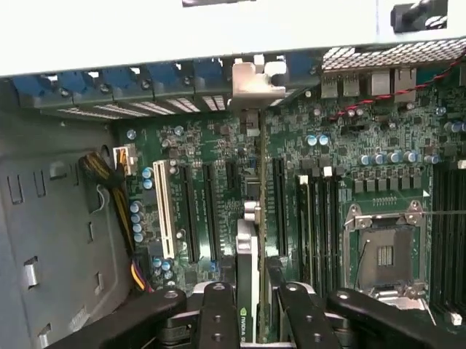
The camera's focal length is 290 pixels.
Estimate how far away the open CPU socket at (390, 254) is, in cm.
27.6
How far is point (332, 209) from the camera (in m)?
0.26
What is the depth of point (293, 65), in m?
0.13
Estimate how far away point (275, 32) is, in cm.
9.7
